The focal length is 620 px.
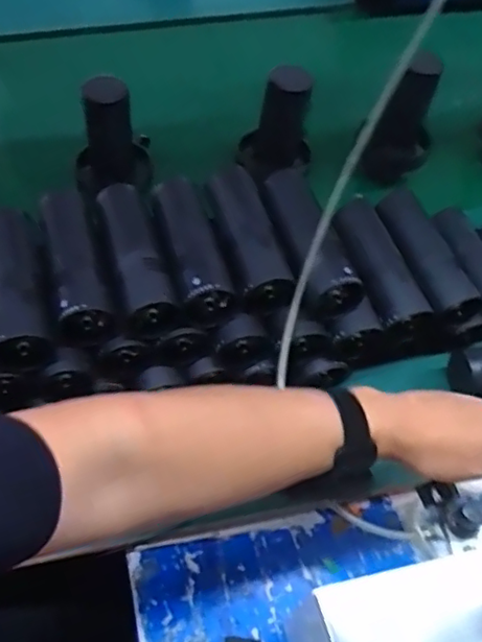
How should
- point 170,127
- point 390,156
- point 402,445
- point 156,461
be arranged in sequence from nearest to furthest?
point 156,461
point 402,445
point 390,156
point 170,127

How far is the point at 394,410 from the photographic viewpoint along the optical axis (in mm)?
490

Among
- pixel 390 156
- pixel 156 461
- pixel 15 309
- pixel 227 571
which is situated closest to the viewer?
pixel 156 461

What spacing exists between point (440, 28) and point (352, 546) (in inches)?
34.23

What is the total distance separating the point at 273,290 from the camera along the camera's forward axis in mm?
611

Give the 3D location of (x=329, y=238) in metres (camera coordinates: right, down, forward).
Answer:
(0.083, -0.078, 0.609)

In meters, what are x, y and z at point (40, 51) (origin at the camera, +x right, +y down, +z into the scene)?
(-0.338, -0.450, 1.046)

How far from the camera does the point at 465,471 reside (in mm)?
491

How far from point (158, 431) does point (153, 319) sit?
0.211 metres

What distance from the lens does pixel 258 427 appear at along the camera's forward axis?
0.424 meters

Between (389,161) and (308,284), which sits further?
(389,161)

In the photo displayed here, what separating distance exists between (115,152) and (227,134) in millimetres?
265

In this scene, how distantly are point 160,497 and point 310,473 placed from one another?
12.3 centimetres

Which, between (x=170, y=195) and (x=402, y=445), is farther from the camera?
(x=170, y=195)

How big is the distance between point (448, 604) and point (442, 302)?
31.9 cm

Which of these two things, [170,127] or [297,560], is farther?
[170,127]

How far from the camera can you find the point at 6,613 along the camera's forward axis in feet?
2.073

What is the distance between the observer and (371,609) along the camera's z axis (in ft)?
1.450

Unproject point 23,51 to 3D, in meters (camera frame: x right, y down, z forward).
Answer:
(-0.363, -0.447, 1.037)

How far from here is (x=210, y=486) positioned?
406 mm

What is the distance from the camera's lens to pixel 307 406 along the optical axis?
448 mm

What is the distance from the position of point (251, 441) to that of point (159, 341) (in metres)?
0.206

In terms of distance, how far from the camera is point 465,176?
98.3 cm
